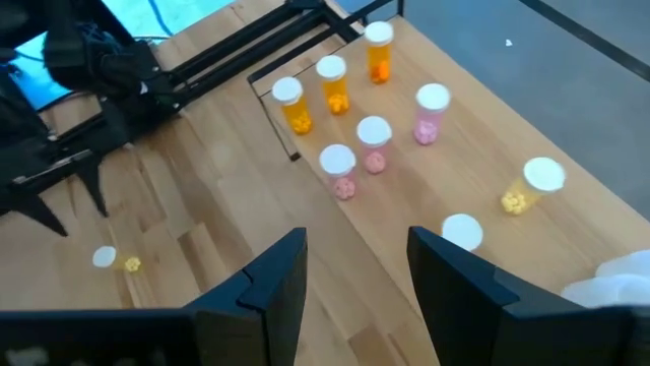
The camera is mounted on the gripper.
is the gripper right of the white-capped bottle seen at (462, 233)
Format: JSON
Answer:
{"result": false}
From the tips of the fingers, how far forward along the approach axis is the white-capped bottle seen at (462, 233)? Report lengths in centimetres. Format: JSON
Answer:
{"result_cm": 10.1}
